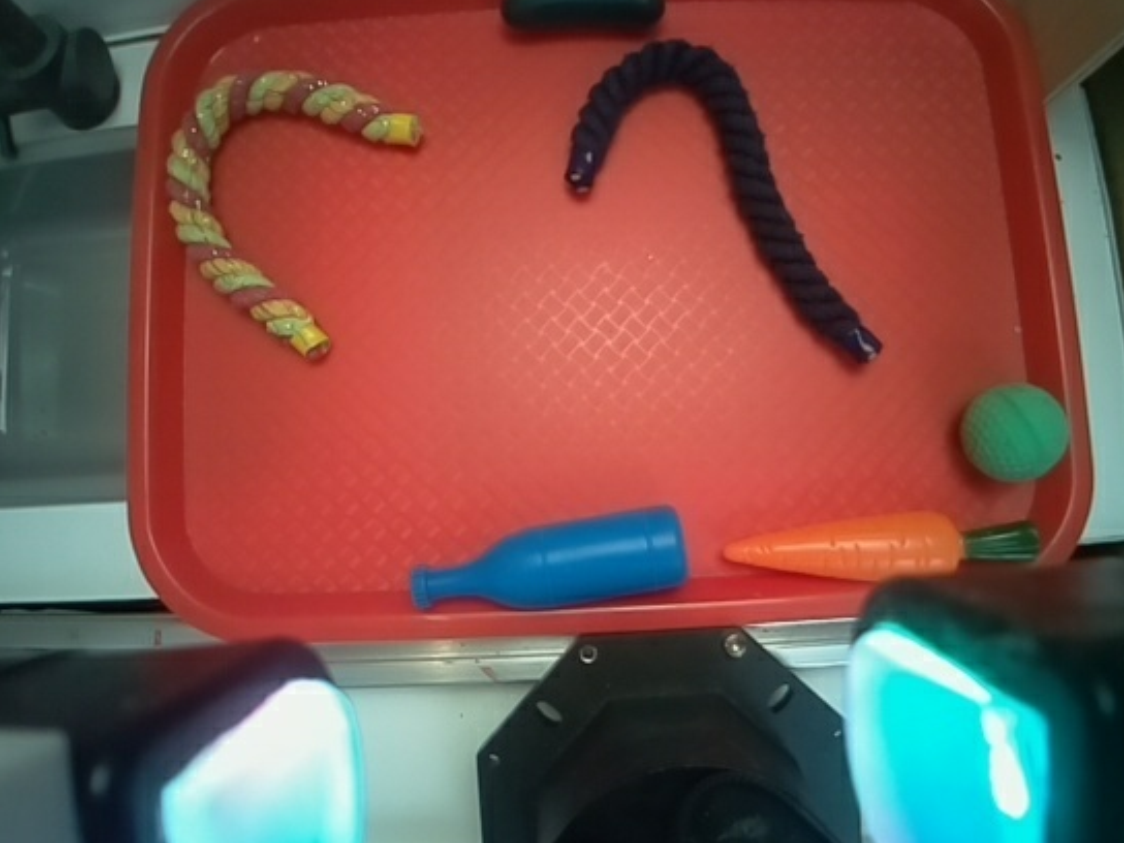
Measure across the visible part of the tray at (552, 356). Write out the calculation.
True size ≈ 40.5 cm
Opposite edges: (132, 311), (1067, 271)
Size in pixels = √((1067 - 132)² + (311 - 271)²) = 936 px
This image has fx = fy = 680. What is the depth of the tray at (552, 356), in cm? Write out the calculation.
Depth = focal length × true size / size in pixels = 680 × 40.5 / 936 = 29.4 cm
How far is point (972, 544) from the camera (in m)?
0.278
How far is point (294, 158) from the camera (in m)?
0.300
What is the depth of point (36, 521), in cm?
29.9
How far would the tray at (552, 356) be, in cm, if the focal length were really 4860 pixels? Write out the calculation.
Depth = focal length × true size / size in pixels = 4860 × 40.5 / 936 = 210.3 cm
